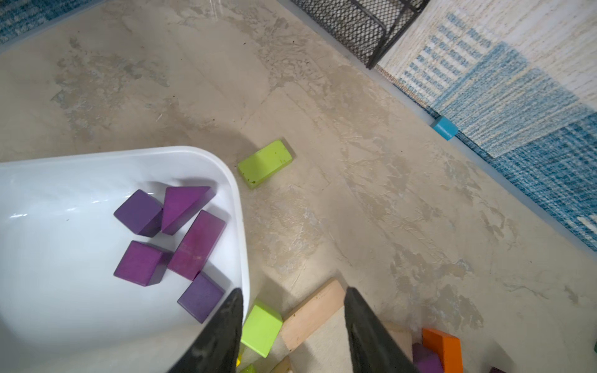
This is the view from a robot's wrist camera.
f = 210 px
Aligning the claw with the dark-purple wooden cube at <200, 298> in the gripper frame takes 0.090 m to the left and 0.089 m down.
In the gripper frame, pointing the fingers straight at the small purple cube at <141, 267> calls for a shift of 0.137 m to the left and 0.056 m down.
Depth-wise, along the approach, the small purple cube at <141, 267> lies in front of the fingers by 0.072 m.
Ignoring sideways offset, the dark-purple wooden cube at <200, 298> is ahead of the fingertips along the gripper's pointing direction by 0.068 m.
